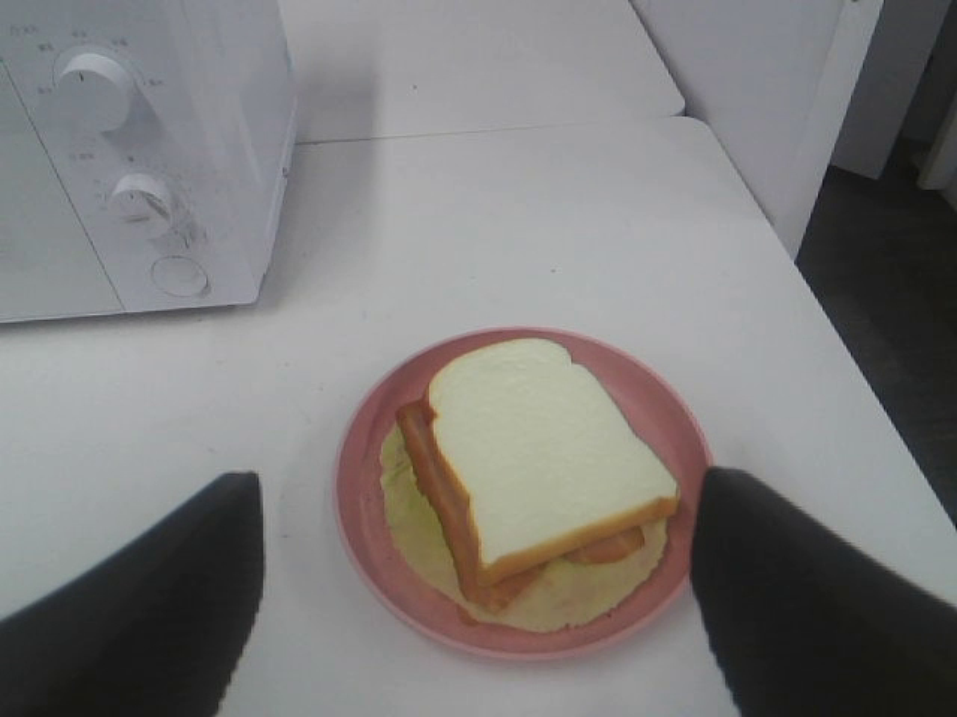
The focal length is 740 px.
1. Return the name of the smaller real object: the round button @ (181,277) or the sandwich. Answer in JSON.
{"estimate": "round button"}
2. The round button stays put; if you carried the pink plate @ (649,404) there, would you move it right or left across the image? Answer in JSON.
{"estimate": "left"}
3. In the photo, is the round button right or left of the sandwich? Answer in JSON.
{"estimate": "left"}
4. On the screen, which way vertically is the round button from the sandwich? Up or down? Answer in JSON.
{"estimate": "up"}
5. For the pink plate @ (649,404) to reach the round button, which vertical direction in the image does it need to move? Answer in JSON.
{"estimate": "up"}
